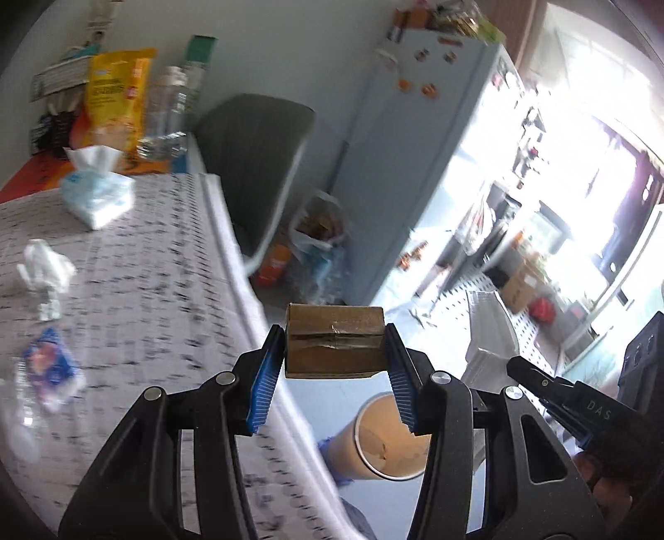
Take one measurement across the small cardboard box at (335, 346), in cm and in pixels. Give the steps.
Physical size ≈ 3.3 cm
Opposite edges: (335, 378), (337, 306)
Size in the image = √((337 - 335)² + (378 - 306)²) = 72 px
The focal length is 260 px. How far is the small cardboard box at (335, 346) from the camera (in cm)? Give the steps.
Depth = focal length × physical size / size in the image = 260 × 3.3 / 72 = 11.9 cm
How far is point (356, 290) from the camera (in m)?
1.27
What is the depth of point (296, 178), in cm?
117.6
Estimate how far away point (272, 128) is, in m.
0.72
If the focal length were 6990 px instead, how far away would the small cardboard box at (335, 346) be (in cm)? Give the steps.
Depth = focal length × physical size / size in the image = 6990 × 3.3 / 72 = 320.4 cm
